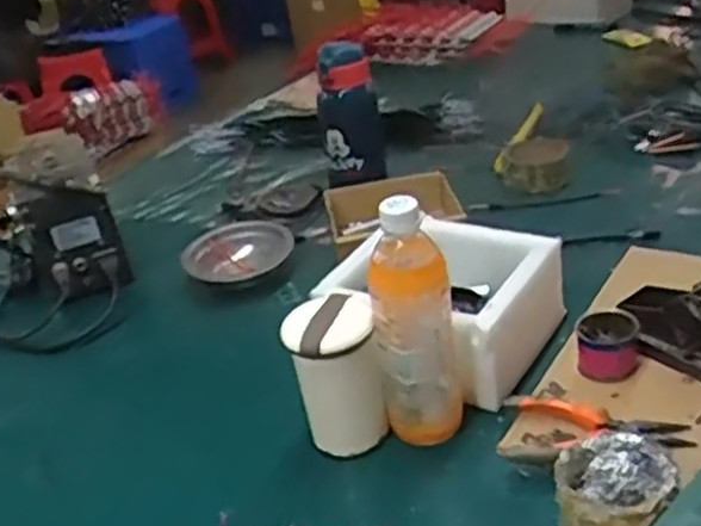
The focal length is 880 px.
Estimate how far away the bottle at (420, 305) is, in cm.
71.0
